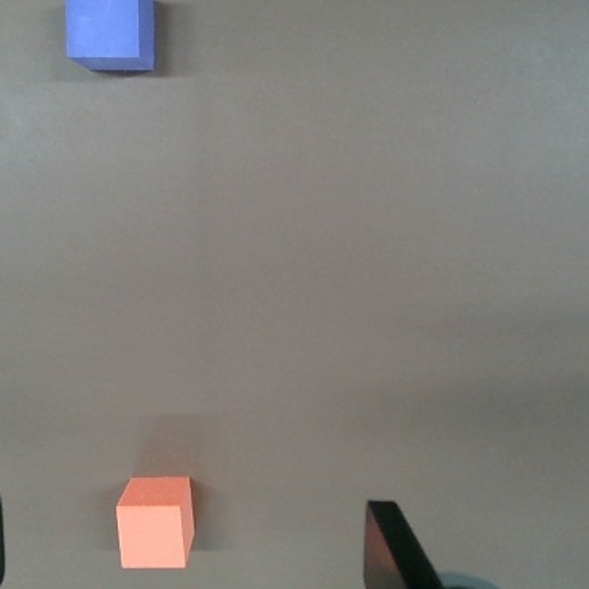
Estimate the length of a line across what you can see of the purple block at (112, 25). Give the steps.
Actual size: about 7.5 cm
Endpoints: (66, 25), (155, 25)
Apparent size = 155 - 66 = 89 px
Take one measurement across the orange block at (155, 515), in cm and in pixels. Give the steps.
Actual size: about 8.4 cm
Endpoints: (155, 476), (155, 569)
Apparent size = 569 - 476 = 93 px
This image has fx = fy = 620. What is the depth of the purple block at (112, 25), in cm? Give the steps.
Depth = focal length * actual size / apparent size = 620 * 7.5 / 89 = 52.2 cm
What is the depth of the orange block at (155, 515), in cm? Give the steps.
Depth = focal length * actual size / apparent size = 620 * 8.4 / 93 = 56.0 cm
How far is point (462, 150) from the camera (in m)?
0.544
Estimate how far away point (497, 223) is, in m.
0.552
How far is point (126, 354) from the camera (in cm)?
59.9
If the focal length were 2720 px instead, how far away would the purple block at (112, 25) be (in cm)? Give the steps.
Depth = focal length * actual size / apparent size = 2720 * 7.5 / 89 = 229.2 cm
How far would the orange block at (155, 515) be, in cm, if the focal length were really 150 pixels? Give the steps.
Depth = focal length * actual size / apparent size = 150 * 8.4 / 93 = 13.5 cm
